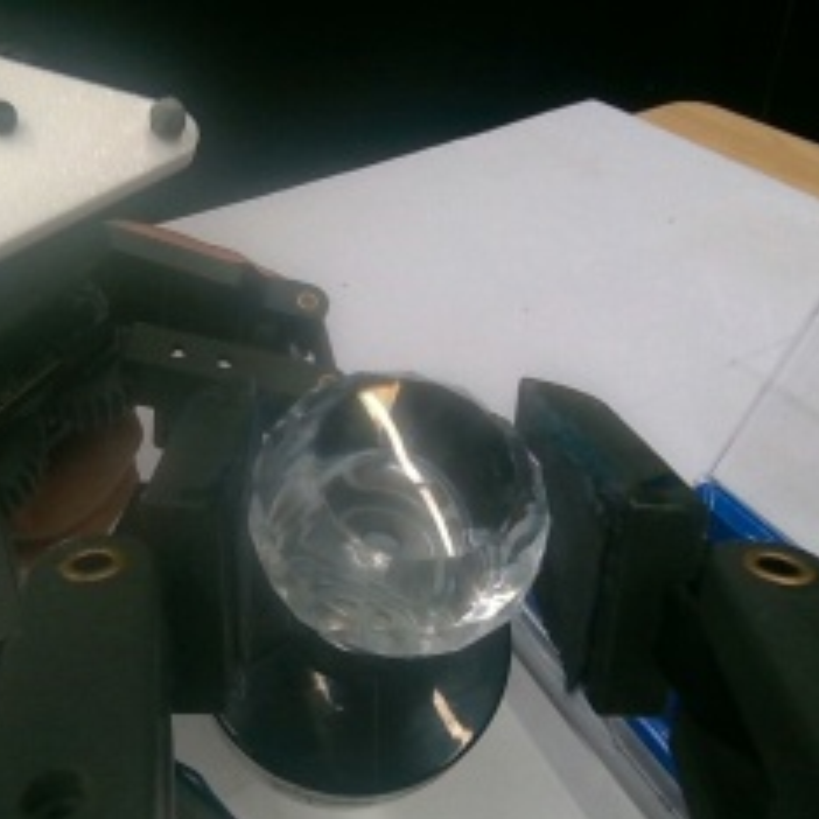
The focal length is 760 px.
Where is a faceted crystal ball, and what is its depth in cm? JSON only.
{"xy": [397, 516], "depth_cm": 8.8}
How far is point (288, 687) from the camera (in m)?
0.103
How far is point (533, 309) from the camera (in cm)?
37.2
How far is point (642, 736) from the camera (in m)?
0.200
